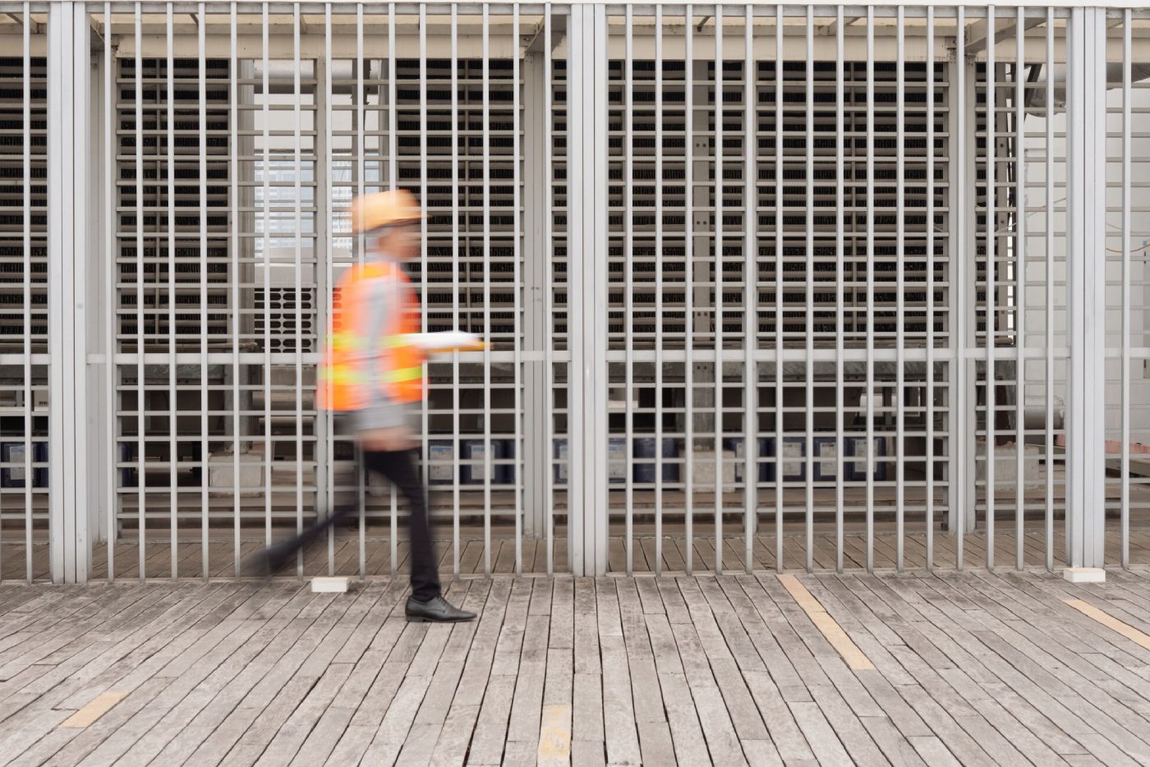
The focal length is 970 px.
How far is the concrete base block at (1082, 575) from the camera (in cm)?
656.6
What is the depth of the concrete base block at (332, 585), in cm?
634.0
